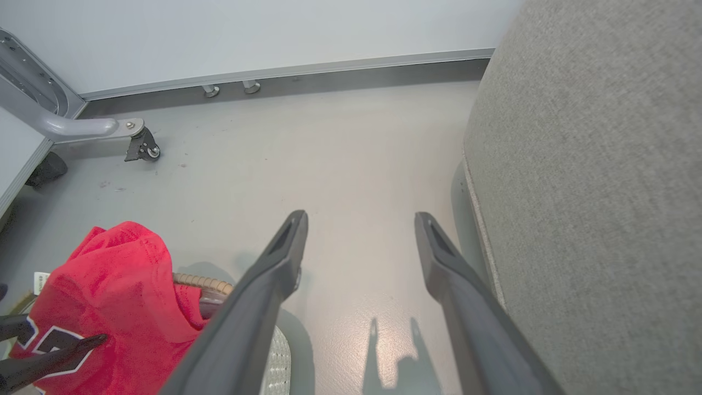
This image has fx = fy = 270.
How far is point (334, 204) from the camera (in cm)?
44.8
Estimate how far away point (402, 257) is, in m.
0.389
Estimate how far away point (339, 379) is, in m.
0.322
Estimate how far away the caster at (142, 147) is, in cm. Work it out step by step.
True size ≈ 6.0 cm
Endpoints: (142, 128), (142, 159)
Size in the image = 159 − 128 = 31 px
Distance = focal length × true size ÷ size in the image = 270 × 6.0 ÷ 31 = 52.3 cm
